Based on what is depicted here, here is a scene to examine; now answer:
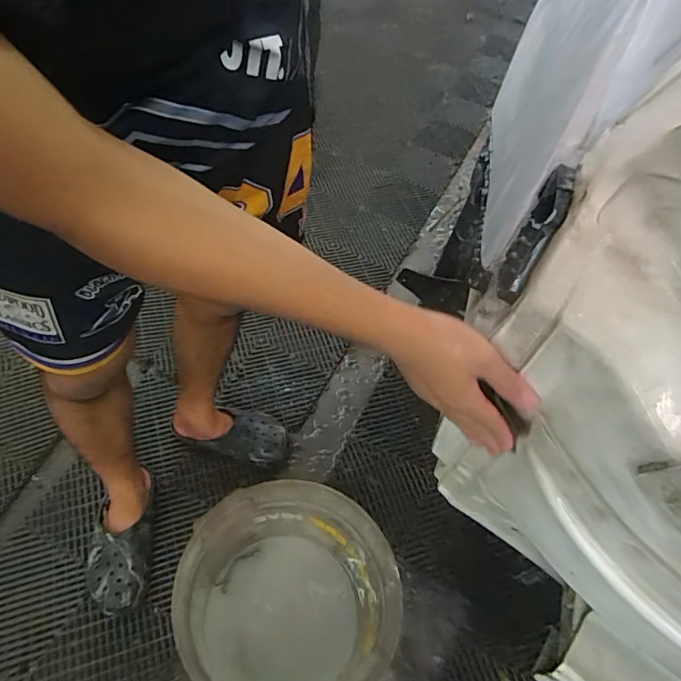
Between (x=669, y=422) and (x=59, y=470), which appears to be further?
(x=59, y=470)

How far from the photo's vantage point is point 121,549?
83.4 cm

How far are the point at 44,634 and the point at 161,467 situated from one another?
0.335 meters

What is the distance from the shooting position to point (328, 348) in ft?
3.990

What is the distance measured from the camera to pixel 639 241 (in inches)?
12.52

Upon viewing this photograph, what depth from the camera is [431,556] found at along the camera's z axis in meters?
0.946

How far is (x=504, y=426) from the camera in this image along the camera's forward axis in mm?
431

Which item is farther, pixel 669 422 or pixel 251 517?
pixel 251 517

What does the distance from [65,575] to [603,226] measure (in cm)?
99.8

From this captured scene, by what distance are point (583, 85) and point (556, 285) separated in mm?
172

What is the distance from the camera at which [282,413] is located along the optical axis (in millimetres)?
1089

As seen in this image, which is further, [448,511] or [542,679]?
[448,511]

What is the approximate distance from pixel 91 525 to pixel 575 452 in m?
0.889

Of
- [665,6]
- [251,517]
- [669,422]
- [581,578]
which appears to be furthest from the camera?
[251,517]

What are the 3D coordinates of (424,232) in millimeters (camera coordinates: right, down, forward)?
(257, -333, 1494)

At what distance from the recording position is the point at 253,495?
2.397 feet

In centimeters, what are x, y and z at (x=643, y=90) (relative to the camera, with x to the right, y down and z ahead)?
(20.4, -16.9, 33.6)

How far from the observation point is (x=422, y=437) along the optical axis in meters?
1.071

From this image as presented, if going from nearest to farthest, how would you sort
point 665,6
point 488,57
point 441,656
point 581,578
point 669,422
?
point 669,422 → point 665,6 → point 581,578 → point 441,656 → point 488,57

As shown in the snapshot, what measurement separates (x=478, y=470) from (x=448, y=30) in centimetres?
239.2

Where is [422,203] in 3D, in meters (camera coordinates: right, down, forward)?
(0.261, -0.441, 1.568)

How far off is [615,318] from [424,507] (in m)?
0.761

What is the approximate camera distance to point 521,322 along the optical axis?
0.364 m
